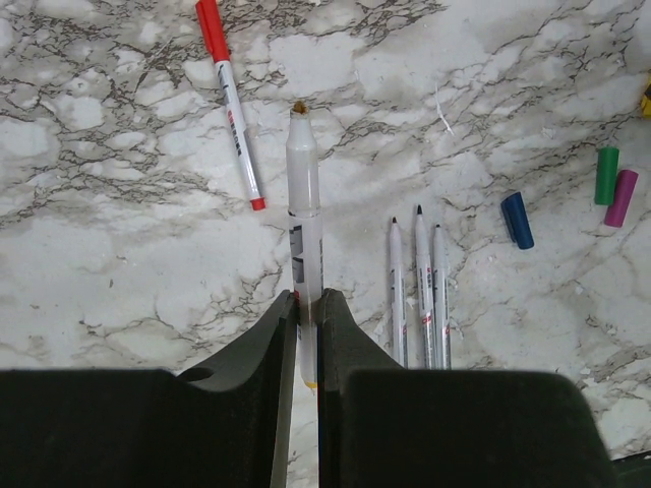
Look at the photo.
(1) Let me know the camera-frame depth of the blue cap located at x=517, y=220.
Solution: 28.8 centimetres
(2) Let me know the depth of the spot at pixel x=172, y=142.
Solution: 27.2 centimetres
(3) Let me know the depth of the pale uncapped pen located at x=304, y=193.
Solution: 12.0 centimetres
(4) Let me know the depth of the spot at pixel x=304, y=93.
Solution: 27.5 centimetres
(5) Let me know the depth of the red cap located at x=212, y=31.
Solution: 25.5 centimetres
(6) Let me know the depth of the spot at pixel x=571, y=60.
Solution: 28.6 centimetres
